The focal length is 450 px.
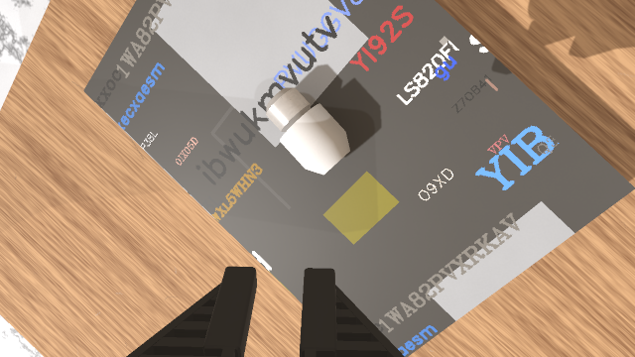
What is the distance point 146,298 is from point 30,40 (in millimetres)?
159

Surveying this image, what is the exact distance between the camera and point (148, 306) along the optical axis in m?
0.268

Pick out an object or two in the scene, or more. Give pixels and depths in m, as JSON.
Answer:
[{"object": "book", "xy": [413, 169], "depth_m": 0.186}, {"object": "plug", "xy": [308, 131], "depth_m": 0.172}]

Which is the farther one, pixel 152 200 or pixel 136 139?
pixel 152 200

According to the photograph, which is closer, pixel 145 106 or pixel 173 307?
pixel 145 106

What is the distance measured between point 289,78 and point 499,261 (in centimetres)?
11.7

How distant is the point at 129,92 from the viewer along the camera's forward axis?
0.706ft

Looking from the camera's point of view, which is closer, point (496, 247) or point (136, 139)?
point (496, 247)

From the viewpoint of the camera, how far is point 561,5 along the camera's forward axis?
17.0 cm

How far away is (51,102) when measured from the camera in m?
0.250

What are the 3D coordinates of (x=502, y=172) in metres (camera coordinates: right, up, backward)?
(0.073, 0.003, -0.176)

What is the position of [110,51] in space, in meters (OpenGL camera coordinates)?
(-0.098, 0.060, -0.212)

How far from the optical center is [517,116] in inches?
6.68

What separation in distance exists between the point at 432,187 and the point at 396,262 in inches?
1.49

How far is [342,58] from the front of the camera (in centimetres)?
18.2

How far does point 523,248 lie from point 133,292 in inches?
8.51

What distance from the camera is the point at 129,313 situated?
0.274 metres

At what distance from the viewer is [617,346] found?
19.6cm
